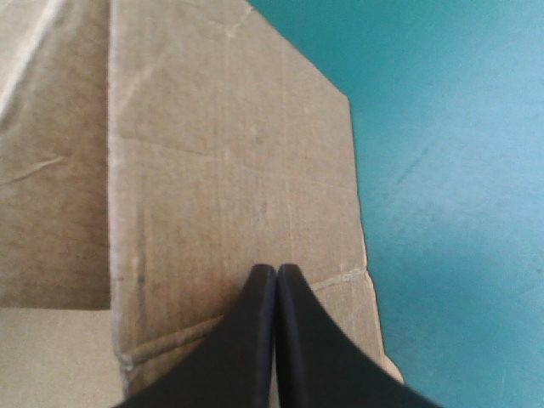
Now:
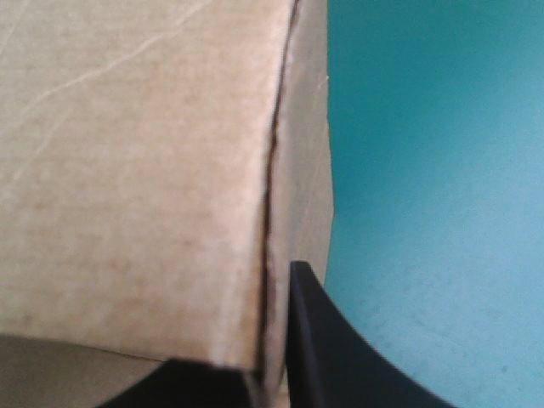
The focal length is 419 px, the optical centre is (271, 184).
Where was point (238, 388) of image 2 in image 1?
on the gripper
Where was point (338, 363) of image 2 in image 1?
on the gripper
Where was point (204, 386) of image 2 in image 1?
on the gripper
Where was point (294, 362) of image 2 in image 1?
on the gripper
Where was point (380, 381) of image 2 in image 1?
on the gripper
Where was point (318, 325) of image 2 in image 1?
on the gripper
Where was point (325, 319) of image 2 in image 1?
on the gripper
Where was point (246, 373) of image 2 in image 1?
on the gripper
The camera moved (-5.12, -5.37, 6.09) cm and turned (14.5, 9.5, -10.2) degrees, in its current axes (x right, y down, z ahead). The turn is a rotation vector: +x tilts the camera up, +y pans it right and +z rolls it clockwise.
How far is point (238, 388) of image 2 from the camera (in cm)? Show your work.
Same point in image 1: it moves with the camera, so can't triangulate
Estimated depth ≈ 6.3 cm
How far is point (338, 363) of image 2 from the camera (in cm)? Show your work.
Same point in image 1: it moves with the camera, so can't triangulate
Estimated depth ≈ 7.2 cm
